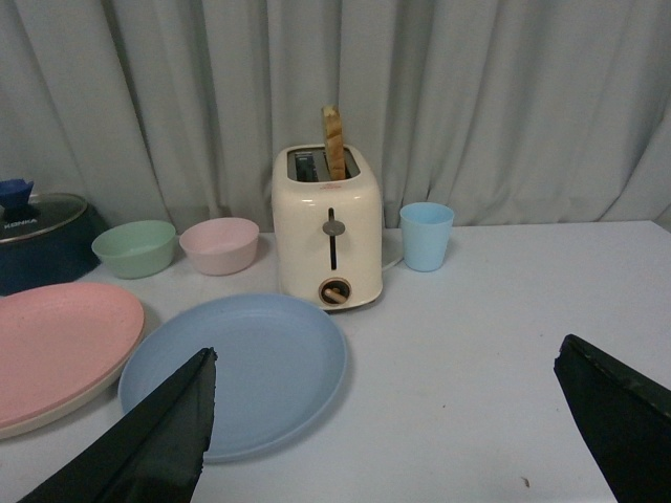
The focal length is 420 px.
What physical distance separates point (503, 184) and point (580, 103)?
157 millimetres

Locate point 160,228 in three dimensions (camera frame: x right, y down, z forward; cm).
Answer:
(-28.5, -4.5, 67.9)

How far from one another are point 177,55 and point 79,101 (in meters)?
0.159

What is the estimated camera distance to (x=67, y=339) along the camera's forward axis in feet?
1.639

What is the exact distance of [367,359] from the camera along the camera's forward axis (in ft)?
1.533

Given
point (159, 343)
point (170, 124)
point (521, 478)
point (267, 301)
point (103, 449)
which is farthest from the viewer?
point (170, 124)

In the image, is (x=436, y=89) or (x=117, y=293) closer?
(x=117, y=293)

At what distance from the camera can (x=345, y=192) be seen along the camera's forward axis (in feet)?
1.522

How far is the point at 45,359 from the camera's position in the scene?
469mm

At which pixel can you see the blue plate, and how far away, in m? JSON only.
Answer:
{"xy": [236, 367], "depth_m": 0.453}

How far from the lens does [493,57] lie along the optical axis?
0.575 m

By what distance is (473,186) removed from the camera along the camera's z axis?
26.71 inches

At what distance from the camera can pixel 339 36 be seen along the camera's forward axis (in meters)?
0.555

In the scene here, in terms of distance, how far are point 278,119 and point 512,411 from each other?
0.474 meters

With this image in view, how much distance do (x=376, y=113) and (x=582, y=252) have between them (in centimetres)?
39.2

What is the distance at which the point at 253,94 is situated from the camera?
1.931ft

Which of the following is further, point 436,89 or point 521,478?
point 436,89

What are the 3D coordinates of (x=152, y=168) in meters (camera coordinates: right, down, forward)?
(-0.293, -0.141, 0.663)
